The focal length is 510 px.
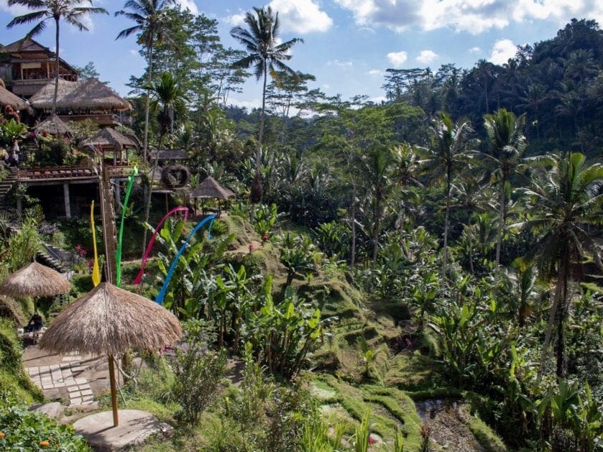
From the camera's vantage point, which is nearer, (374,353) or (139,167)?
(374,353)

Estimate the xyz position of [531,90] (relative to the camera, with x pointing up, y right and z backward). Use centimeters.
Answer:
(1559, 2655, -5718)

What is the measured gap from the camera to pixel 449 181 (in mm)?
24724

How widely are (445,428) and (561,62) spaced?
63794 millimetres

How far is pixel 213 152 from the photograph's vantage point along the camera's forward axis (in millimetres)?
33866

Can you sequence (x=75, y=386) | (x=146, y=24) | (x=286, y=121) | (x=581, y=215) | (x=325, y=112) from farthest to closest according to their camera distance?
(x=286, y=121) → (x=325, y=112) → (x=146, y=24) → (x=581, y=215) → (x=75, y=386)

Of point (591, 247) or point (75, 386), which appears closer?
point (75, 386)

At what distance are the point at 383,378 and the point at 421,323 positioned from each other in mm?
5018

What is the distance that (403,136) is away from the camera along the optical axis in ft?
191

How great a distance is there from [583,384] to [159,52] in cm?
3346

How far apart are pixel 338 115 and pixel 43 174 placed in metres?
21.9

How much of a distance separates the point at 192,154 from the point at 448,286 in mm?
17600

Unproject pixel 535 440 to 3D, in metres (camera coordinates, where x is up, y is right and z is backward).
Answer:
(-5.77, 6.30, -13.40)

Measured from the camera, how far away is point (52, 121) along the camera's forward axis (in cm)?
2353

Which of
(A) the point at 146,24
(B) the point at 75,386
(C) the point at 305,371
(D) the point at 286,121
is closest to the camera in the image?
(B) the point at 75,386

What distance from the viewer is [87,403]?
30.0 ft

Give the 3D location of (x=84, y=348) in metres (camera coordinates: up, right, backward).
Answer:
(-1.73, -3.05, -7.26)

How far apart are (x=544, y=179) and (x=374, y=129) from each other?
17776 millimetres

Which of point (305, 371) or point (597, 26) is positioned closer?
point (305, 371)

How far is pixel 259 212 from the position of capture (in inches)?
1079

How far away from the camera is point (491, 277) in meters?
23.5

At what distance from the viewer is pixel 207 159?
33.1 metres

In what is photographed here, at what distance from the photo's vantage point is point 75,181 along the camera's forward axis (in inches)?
815
